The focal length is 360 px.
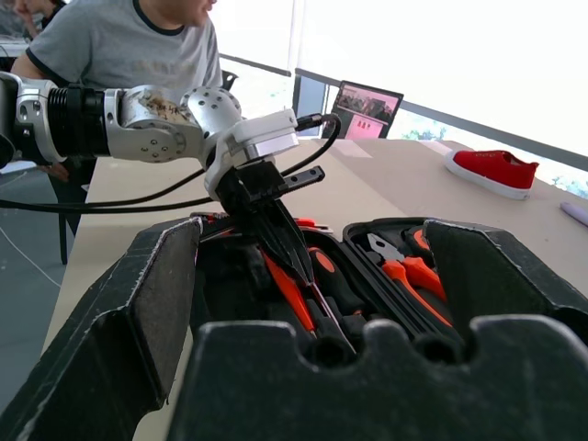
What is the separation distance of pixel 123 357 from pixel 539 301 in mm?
71

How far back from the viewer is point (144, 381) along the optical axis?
0.07 metres

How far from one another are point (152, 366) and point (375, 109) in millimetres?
1087

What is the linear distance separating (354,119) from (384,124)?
0.13 meters

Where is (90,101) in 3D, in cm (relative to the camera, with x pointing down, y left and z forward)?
(-9.3, 16.3, 29.5)

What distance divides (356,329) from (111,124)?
0.817 ft

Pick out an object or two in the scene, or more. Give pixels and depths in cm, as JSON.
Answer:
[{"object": "person", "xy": [138, 40], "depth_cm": 83.5}]

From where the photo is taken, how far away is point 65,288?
28.3 cm

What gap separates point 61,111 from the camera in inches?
11.33

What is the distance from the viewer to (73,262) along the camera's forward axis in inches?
12.33

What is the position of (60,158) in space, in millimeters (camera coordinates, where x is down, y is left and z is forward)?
(-47, 192, 301)

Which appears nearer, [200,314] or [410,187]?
[200,314]

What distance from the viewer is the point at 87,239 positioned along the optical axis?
34.5cm

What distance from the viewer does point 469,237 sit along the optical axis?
3.14 inches

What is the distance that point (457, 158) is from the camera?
25.81 inches

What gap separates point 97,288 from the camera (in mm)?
63

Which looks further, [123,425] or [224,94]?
[224,94]

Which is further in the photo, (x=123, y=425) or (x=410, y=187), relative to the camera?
(x=410, y=187)
